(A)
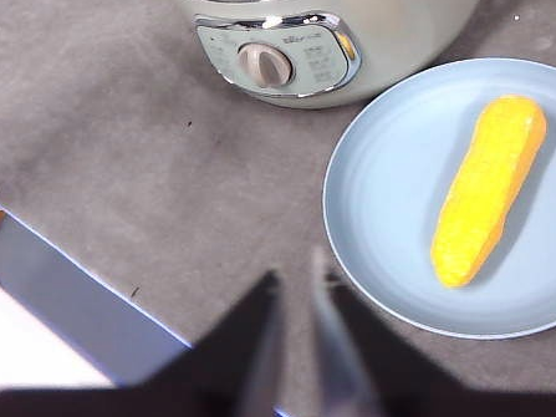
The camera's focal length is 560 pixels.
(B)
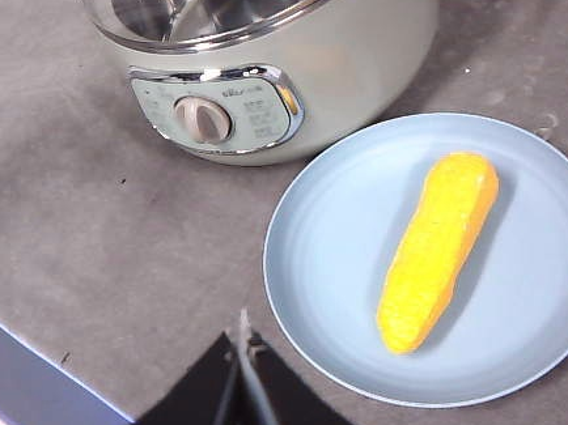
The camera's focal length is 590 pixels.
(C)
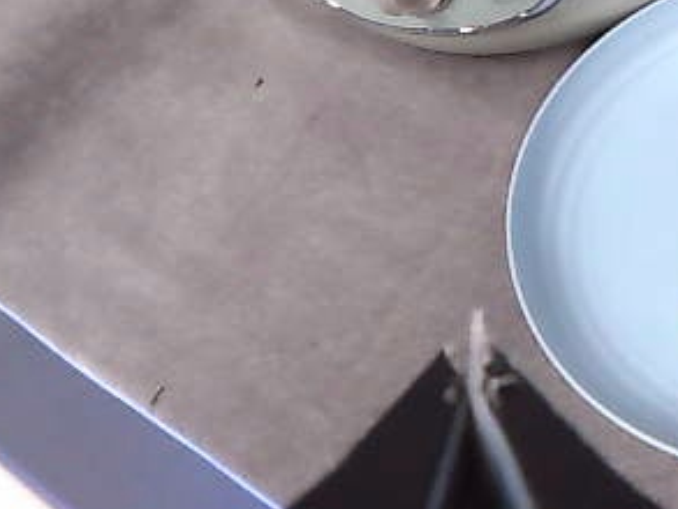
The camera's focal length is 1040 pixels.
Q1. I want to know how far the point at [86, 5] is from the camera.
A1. Approximately 598 mm.

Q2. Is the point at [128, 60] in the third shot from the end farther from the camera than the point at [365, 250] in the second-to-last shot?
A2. Yes.

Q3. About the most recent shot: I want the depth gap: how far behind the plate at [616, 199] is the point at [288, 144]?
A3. Approximately 94 mm.

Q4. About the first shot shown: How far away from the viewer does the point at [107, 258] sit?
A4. Approximately 470 mm.

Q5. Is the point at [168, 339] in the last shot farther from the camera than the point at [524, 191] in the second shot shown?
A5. Yes.

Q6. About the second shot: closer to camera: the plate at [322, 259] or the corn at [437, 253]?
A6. The corn.

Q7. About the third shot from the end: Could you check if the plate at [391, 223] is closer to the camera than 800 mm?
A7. Yes.

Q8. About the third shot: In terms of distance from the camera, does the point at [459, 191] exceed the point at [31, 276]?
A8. No.

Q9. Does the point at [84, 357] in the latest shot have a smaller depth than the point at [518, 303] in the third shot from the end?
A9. No.

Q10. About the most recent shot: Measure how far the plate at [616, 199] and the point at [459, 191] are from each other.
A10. Approximately 70 mm.

